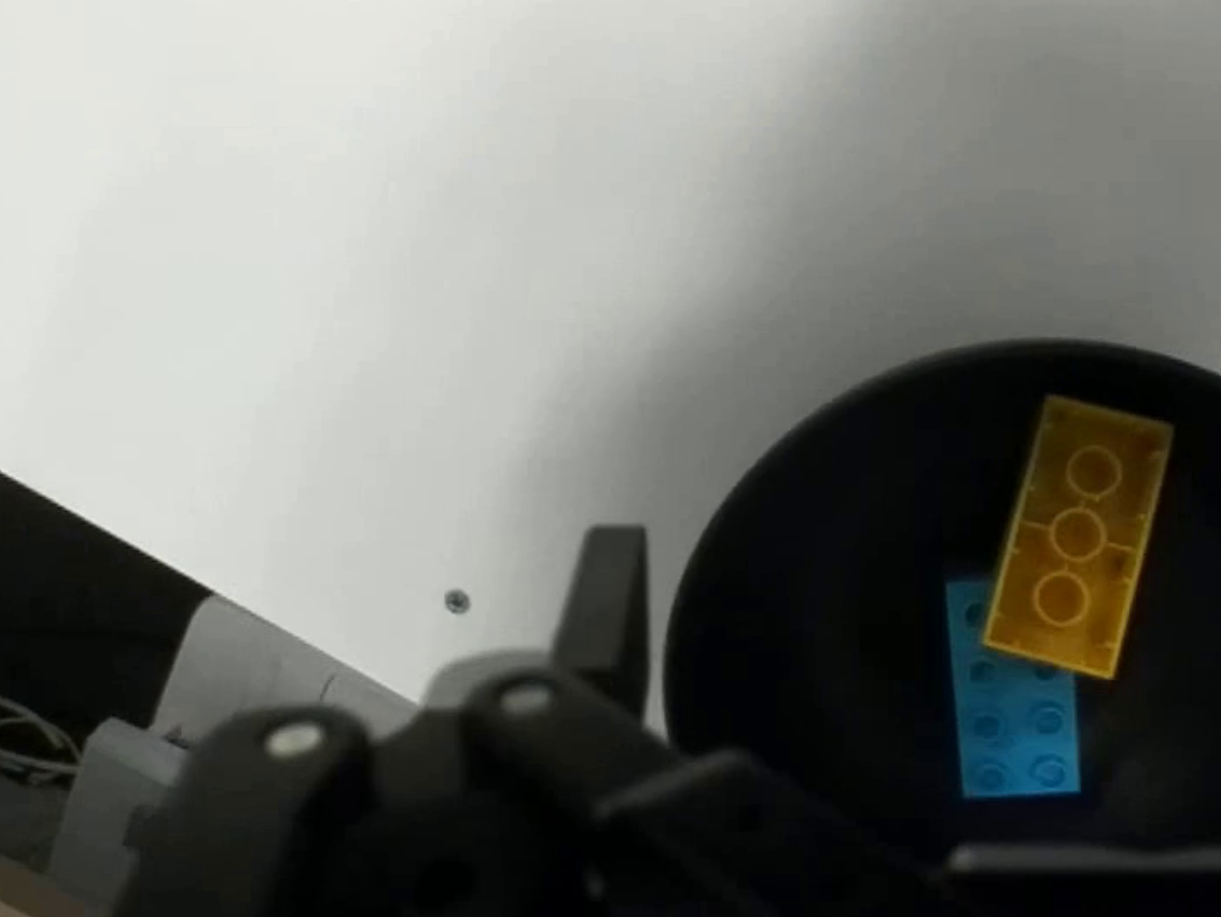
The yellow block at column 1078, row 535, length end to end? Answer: Approximately 6.2 cm.
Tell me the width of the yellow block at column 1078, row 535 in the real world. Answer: 3.1 cm wide.
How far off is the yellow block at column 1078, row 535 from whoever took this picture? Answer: The depth is 29.6 cm.
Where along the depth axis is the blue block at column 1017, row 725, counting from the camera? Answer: The depth is 34.0 cm.
